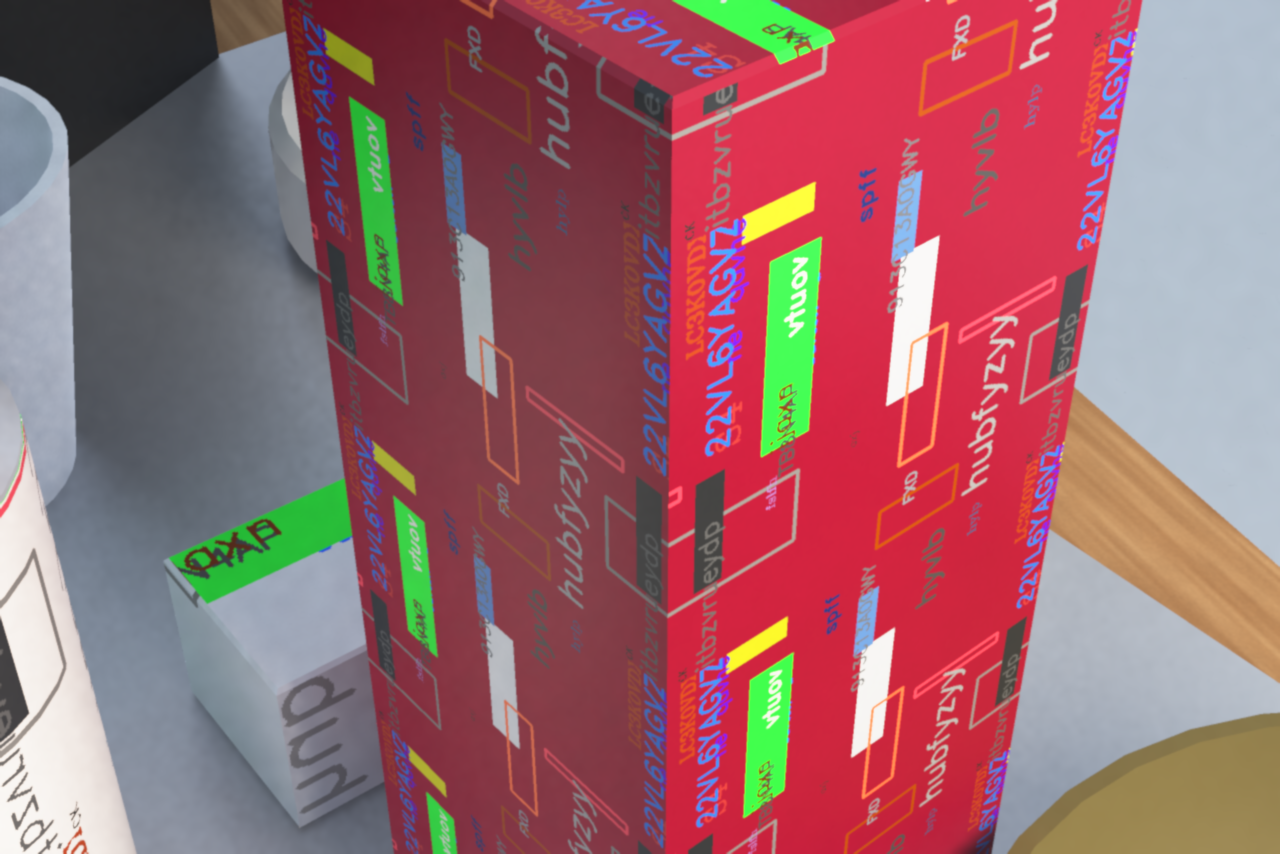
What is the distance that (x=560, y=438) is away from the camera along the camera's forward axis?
215 millimetres

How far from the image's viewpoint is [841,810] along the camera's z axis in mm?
266

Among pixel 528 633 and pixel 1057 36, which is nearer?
pixel 1057 36

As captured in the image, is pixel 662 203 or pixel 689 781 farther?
pixel 689 781

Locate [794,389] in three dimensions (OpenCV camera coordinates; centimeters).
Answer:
(1.7, -0.4, 20.8)

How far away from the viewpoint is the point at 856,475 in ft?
0.739

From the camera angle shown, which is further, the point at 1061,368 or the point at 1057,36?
the point at 1061,368

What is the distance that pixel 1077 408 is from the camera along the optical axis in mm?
455

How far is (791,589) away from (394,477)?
0.060m

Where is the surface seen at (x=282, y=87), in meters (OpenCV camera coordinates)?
(-0.095, -0.091, 0.507)

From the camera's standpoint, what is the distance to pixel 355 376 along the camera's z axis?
253mm

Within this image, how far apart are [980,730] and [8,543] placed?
14.2 cm

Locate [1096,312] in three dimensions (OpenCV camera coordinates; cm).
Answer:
(49.2, -12.3, 204.6)

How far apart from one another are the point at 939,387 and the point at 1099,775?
0.352 ft

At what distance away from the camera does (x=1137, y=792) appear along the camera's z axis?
311mm

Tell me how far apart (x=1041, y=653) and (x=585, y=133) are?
0.768ft

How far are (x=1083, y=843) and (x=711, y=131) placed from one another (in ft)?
0.565

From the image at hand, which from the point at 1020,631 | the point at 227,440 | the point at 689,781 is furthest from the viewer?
the point at 227,440

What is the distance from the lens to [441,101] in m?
0.205

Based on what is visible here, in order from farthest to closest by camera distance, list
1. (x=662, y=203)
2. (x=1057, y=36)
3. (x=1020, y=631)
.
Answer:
1. (x=1020, y=631)
2. (x=1057, y=36)
3. (x=662, y=203)

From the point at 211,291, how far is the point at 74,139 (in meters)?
0.083

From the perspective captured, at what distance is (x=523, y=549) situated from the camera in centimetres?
23.5

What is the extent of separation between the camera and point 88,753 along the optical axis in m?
0.285
